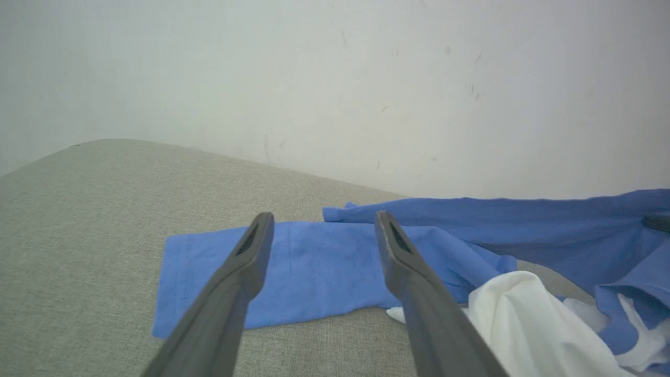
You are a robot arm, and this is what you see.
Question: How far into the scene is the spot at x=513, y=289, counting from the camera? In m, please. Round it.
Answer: 0.18 m

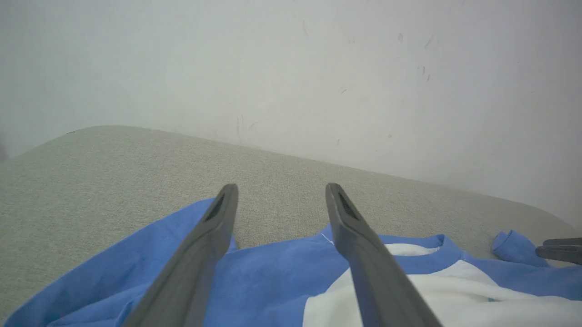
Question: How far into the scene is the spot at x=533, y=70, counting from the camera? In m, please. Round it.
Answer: 0.49 m

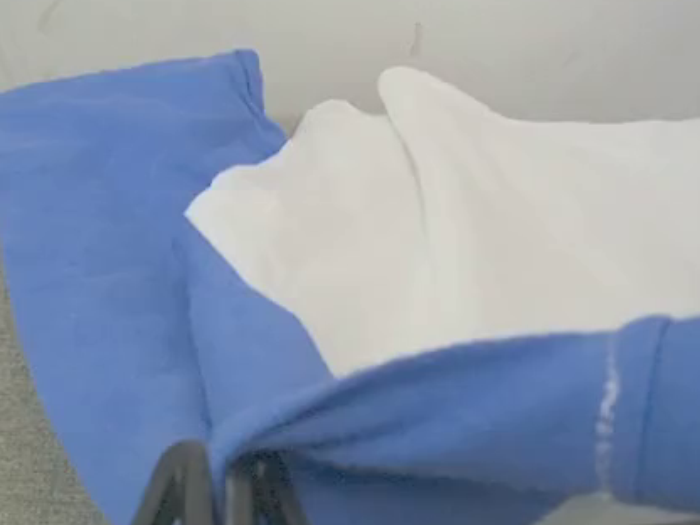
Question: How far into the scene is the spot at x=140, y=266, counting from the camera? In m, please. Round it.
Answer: 0.24 m

